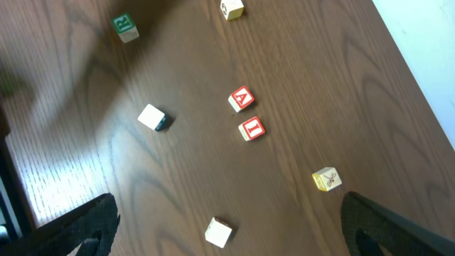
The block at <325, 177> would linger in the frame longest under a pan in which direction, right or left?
Right
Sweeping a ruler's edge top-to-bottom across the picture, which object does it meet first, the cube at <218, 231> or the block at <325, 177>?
The block
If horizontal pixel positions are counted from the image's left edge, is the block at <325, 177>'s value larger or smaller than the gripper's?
Larger
